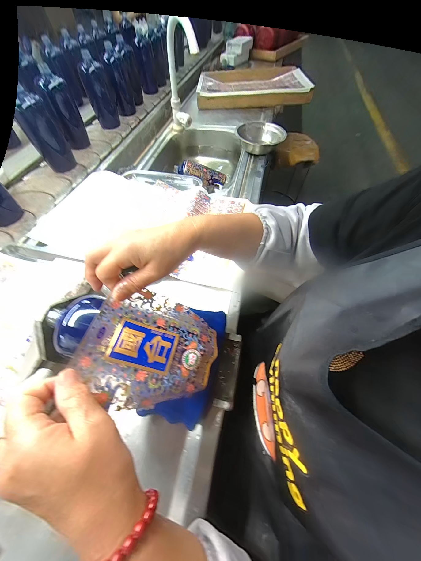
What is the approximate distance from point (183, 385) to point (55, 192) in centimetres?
64.1

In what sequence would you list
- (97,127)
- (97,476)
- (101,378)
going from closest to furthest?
(97,476), (101,378), (97,127)

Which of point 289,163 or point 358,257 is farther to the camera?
point 289,163

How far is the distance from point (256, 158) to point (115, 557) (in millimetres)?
835

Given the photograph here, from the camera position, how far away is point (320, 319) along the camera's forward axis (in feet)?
0.64

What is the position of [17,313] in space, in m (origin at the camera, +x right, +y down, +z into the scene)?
(-0.339, 0.057, 0.340)

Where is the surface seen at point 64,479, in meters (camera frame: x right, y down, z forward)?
(-0.093, 0.126, 0.123)

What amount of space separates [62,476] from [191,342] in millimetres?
141

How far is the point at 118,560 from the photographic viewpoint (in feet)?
0.39

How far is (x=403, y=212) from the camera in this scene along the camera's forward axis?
0.583 ft

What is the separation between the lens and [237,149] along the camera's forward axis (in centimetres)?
85.7

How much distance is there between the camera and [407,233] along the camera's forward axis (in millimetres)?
171

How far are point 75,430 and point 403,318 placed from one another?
0.24 meters

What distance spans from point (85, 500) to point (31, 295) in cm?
36.2

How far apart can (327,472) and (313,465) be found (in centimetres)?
1.2

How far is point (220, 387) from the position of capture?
0.29 metres

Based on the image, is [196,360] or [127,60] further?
[127,60]

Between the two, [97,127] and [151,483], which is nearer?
[151,483]

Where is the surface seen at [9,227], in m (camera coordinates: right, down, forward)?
(-0.504, -0.133, 0.486)

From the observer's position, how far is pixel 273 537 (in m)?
0.30

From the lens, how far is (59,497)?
0.12 m

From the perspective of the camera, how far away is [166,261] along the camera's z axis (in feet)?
0.69

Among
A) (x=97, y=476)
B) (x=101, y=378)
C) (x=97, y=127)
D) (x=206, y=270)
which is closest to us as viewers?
(x=97, y=476)
